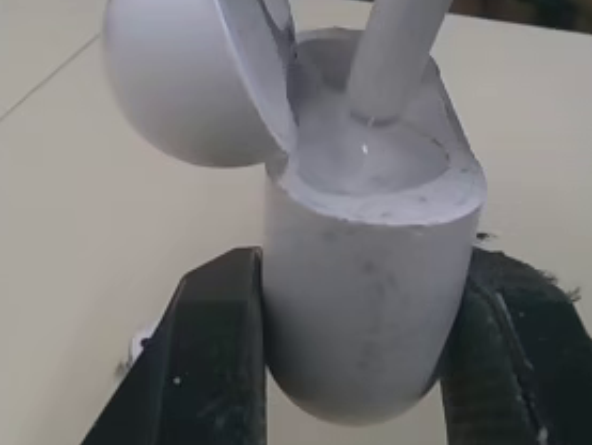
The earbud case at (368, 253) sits 72 mm from the camera.
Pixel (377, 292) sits 75 mm from the camera.
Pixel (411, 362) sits 80 mm from the camera.
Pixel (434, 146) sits 77 mm from the camera.
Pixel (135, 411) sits 66 mm from the camera.
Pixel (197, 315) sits 76 mm from the camera.
